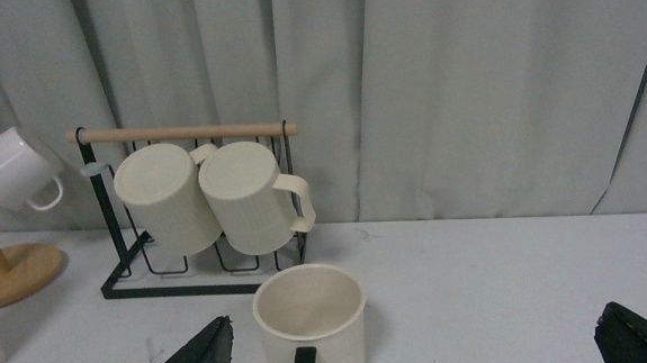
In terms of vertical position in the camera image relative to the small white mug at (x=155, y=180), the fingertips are further down.
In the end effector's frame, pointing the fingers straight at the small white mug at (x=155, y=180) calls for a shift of 19.8 centimeters to the left and 10.6 centimeters down.
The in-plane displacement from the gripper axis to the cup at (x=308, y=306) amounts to 5.9 centimeters to the left and 21.9 centimeters down.
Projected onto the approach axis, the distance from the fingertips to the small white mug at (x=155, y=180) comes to 29.9 centimeters.
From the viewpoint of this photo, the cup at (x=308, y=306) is 43.2 centimeters away.
